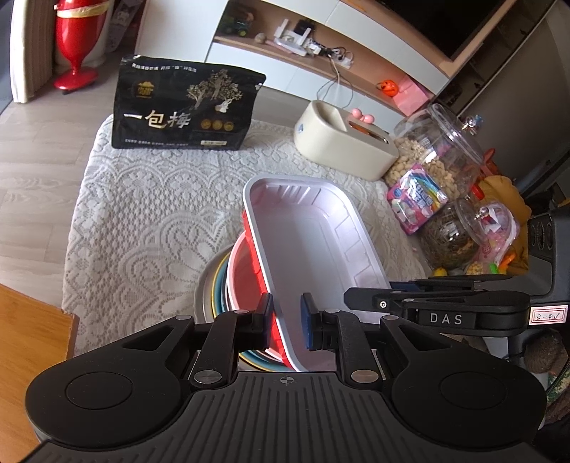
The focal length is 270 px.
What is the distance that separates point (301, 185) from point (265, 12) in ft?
5.881

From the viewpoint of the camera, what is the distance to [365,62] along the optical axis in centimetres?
178.8

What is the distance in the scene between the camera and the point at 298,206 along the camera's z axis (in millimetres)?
255

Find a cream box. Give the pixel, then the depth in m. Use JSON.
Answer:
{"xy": [342, 142], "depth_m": 0.521}

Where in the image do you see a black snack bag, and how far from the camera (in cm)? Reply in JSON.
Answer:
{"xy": [185, 106], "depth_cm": 36.1}

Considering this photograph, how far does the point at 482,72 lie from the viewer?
1566 mm

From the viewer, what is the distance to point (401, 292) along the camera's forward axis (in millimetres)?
173

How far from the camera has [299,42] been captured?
155.5cm

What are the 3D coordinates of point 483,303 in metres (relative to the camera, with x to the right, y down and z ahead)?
(0.115, 0.040, 0.120)

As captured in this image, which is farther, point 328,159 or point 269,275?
point 328,159

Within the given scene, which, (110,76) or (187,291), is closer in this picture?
(187,291)

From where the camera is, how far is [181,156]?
0.422 m

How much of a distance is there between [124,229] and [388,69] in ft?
7.710

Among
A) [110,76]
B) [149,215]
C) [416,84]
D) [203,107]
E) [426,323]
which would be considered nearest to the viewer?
[426,323]

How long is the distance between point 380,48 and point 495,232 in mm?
1514

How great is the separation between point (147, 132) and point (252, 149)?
8.41 inches

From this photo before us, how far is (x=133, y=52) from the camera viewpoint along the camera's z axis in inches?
47.06

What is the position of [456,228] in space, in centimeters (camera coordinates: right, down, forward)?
(39.5, -1.6, 52.3)

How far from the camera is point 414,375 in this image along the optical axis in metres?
0.056
